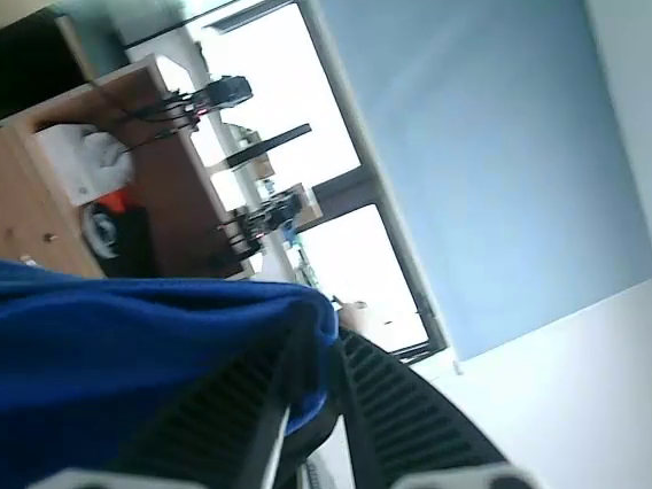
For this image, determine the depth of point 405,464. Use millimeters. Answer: Approx. 85 millimeters
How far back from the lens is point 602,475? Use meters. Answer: Approx. 2.606 meters
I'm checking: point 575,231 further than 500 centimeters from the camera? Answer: No
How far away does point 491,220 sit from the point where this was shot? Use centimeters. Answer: Approx. 242.1 centimeters
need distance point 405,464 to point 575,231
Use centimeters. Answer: Approx. 258.0 centimeters
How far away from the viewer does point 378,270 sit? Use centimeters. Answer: Approx. 267.6 centimeters
